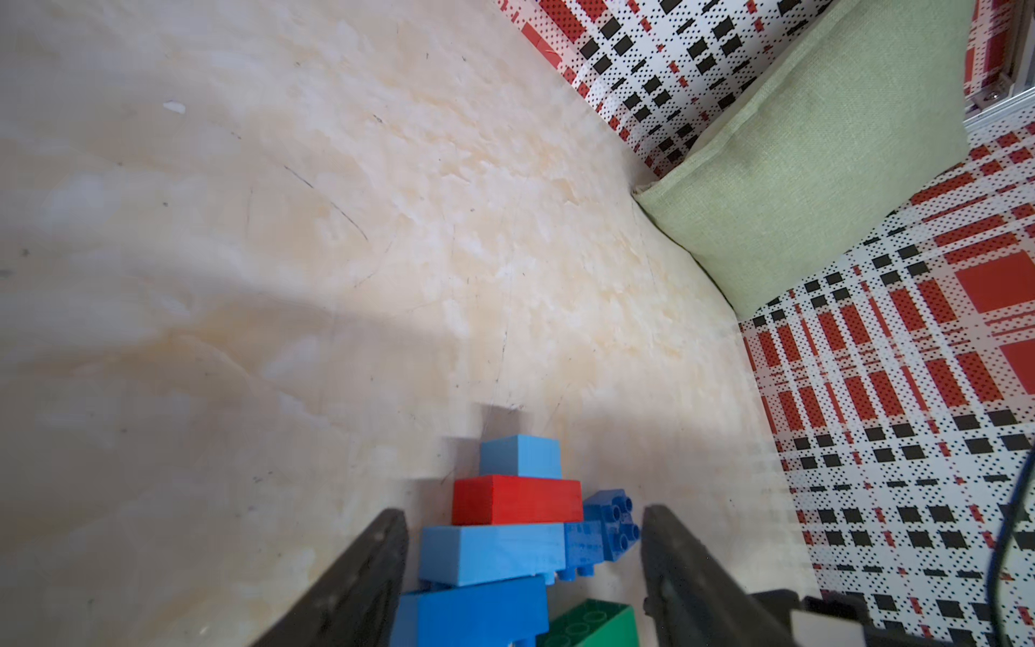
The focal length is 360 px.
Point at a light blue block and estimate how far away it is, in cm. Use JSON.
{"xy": [519, 454], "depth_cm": 18.2}
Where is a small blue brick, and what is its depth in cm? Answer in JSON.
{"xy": [584, 535], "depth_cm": 19.4}
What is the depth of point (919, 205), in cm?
60.7
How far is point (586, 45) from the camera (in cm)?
48.5
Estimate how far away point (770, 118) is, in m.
0.429
